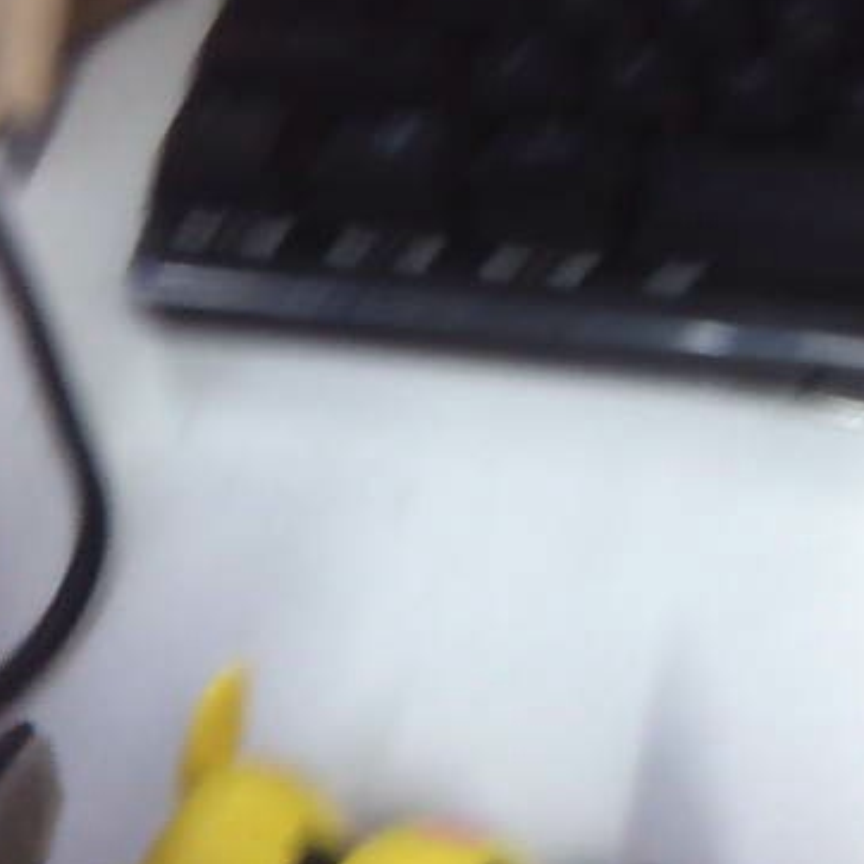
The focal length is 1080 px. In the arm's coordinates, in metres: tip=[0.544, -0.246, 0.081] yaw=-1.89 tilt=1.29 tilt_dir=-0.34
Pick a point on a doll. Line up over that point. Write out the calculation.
Doll: at (297, 819)
Where the gripper would land: below the picture
Gap right in the picture ≈ -0.018 m
Gap up in the picture ≈ 0.007 m
Picture right, in the arm's axes = (cos(yaw), sin(yaw)) = (cos(-1.89), sin(-1.89)) = (-0.314, -0.949)
Picture up, in the arm's axes = (-sin(yaw), cos(yaw)) = (0.949, -0.314)
Move = gap right × picture right + gap up × picture up = -0.018 × (-0.314, -0.949) + 0.007 × (0.949, -0.314) = (0.012, 0.015) m
New position = tip + move = (0.544, -0.246) + (0.012, 0.015) = (0.556, -0.231) m
Distance to move = √(0.012² + 0.015²) = 0.019 m
Lined up to begin with (within 0.02 m)? 0.019 < 0.02, so yes
